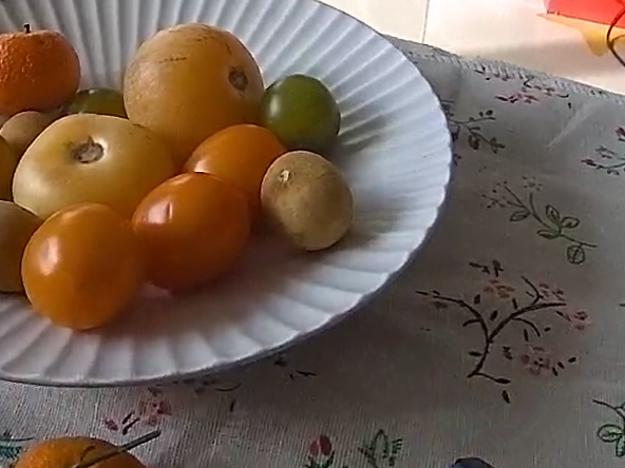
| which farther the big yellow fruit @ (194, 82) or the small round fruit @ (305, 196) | big yellow fruit |
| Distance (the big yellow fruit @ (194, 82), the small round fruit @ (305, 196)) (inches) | 2.3 |
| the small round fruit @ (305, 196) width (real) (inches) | 1.1 |
